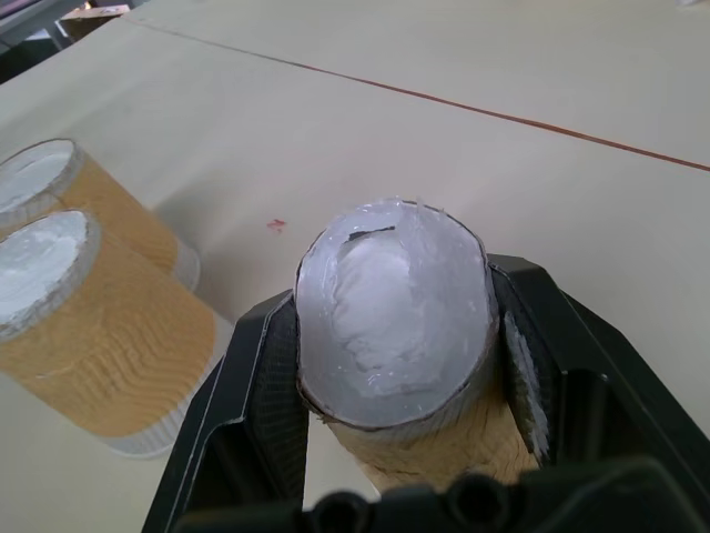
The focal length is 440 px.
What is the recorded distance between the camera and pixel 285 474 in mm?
69

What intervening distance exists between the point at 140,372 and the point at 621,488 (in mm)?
147

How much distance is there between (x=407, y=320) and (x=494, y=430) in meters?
0.027

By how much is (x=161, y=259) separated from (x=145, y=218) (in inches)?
0.84

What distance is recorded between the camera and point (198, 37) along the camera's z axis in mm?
470

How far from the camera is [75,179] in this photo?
0.600 feet

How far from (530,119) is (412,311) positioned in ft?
0.704

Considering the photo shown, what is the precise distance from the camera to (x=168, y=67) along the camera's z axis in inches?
16.83

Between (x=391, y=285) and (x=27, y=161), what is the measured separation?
0.187 m

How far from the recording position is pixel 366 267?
8.9cm

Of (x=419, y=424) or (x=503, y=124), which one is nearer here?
(x=419, y=424)

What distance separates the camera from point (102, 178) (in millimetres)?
197

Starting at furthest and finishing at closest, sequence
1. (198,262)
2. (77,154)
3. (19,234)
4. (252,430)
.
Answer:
(198,262)
(77,154)
(19,234)
(252,430)

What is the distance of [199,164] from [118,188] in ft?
0.315

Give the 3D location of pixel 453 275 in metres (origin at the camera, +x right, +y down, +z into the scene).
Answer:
(0.019, 0.002, 0.082)

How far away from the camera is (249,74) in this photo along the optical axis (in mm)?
373

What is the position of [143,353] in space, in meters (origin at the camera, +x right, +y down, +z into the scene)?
(-0.072, 0.031, 0.153)

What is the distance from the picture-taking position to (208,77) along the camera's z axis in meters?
0.390

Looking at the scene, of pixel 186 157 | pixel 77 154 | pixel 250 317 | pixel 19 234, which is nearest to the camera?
pixel 250 317

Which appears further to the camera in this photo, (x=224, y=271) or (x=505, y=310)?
(x=224, y=271)

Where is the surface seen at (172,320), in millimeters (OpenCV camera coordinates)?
(-66, 20, 164)

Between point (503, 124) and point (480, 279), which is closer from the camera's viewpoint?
point (480, 279)

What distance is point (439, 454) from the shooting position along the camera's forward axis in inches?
3.13
